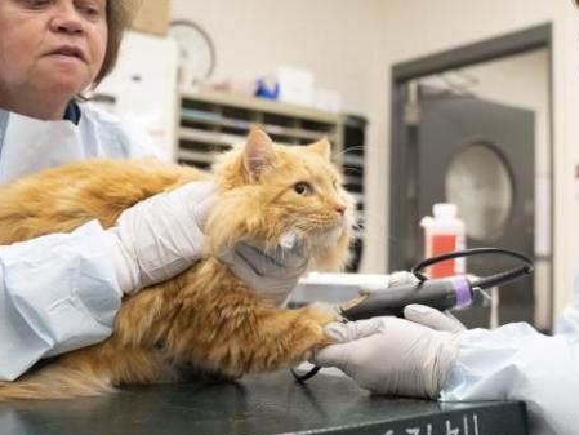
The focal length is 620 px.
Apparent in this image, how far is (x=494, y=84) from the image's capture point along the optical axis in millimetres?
4892

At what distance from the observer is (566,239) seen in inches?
130

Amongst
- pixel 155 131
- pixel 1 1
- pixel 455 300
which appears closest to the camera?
pixel 455 300

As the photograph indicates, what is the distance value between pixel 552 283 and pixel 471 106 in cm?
121

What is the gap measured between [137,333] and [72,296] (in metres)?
0.10

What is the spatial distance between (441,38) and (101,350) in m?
3.78

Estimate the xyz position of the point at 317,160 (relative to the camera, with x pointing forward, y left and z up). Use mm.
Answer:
(1069, -51, 98)

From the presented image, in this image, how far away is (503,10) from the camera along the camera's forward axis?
374cm

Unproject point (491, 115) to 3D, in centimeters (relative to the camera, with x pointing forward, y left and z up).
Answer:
(382, -129, 65)

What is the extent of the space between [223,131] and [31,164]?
2.44m

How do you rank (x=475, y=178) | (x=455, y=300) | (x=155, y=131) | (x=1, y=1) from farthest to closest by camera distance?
1. (x=475, y=178)
2. (x=155, y=131)
3. (x=1, y=1)
4. (x=455, y=300)

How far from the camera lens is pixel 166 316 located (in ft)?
3.08

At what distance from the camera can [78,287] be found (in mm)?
871

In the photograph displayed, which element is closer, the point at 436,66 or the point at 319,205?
the point at 319,205

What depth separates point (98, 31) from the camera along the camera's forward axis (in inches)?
48.7

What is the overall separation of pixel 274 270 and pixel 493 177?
10.7 ft

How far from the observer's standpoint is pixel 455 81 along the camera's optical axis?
449 centimetres

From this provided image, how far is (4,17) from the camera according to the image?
3.83 feet

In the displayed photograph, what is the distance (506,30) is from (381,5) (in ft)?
4.17

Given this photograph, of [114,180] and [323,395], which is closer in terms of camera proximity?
[323,395]

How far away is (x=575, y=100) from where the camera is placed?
327cm

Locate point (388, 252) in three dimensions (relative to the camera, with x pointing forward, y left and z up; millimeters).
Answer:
(4378, -711, -246)

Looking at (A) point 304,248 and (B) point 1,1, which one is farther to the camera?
(B) point 1,1
